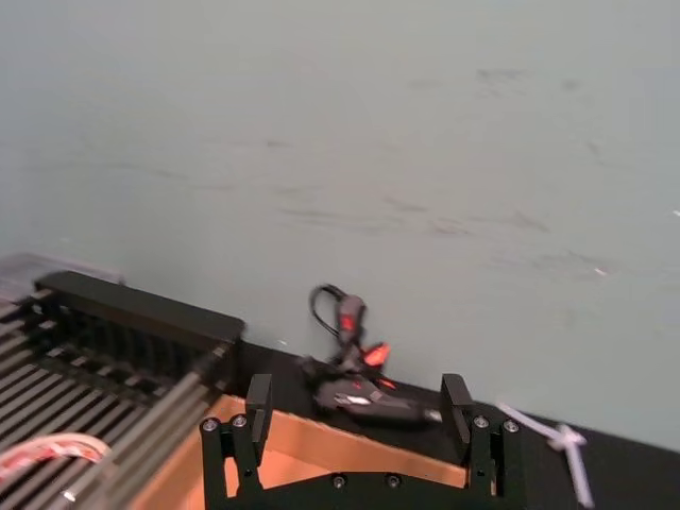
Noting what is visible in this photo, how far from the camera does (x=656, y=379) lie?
33.4 centimetres

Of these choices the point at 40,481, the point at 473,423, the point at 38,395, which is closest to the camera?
the point at 473,423

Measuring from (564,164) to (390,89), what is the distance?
0.138 metres

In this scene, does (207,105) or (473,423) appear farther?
(207,105)

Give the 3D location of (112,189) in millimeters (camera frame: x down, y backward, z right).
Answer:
(-77, -448, -249)

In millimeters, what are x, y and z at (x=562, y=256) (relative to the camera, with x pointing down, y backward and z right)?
(-3, -321, 170)

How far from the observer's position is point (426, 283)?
0.366 meters

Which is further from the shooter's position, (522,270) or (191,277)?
(191,277)

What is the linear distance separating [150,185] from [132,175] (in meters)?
0.023

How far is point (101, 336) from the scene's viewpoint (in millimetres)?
384

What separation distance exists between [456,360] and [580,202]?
17.3cm

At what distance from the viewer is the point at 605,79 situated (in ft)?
0.887

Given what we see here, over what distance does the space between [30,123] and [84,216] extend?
11.1 centimetres

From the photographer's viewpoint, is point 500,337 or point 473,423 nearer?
point 473,423

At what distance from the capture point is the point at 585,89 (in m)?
0.276

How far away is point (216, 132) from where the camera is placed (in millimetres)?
381

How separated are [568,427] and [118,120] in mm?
517

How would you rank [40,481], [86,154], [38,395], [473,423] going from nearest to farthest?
[473,423]
[40,481]
[38,395]
[86,154]

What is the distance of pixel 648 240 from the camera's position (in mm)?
297

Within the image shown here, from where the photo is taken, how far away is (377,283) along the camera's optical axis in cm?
38.2

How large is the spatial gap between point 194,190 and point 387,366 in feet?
0.844

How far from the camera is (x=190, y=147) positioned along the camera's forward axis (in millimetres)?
396

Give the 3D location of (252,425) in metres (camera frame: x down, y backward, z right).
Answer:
(0.061, -0.155, -0.034)
